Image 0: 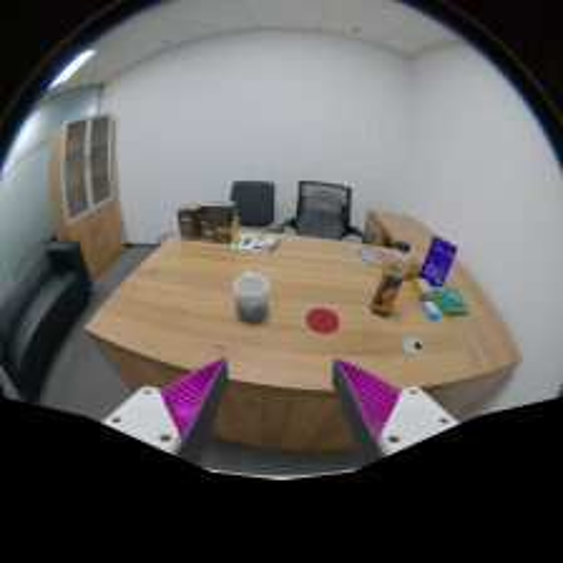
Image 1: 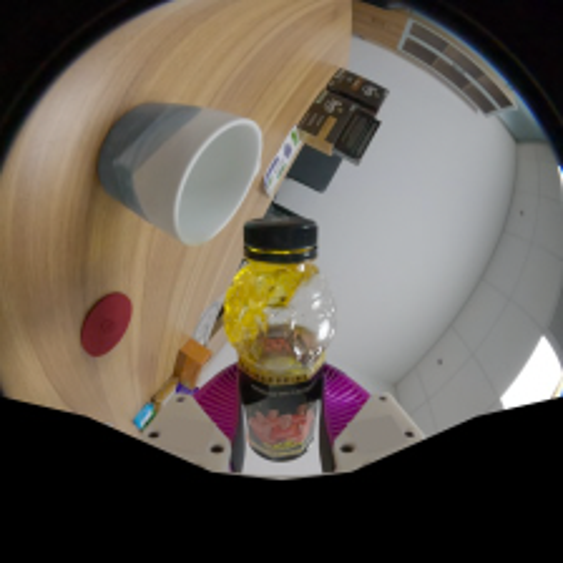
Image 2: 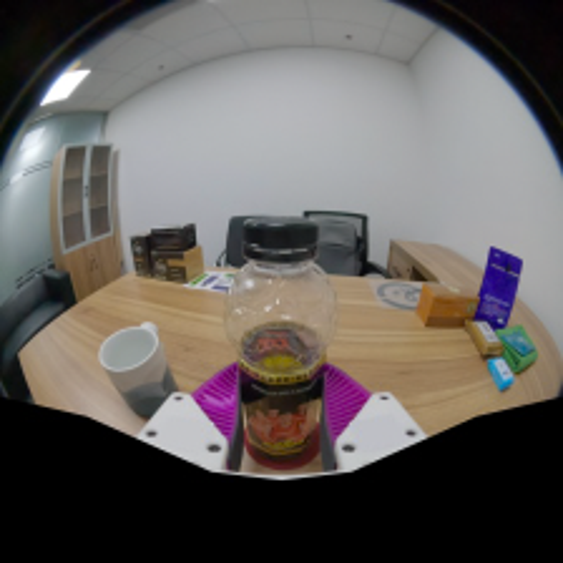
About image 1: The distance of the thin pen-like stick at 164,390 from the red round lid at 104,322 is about 16.9 in.
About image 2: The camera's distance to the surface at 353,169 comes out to 59.0 in.
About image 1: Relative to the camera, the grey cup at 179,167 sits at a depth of 3.3 in.
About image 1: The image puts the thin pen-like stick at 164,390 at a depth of 19.3 in.
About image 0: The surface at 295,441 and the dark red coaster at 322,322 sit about 21.4 in from each other.
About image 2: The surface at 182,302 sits 19.8 in from the camera.
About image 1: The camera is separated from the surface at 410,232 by 62.0 in.
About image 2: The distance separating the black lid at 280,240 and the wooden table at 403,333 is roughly 15.8 in.
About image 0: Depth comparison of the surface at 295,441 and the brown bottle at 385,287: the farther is the surface at 295,441.
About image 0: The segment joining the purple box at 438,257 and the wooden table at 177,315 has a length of 37.0 in.
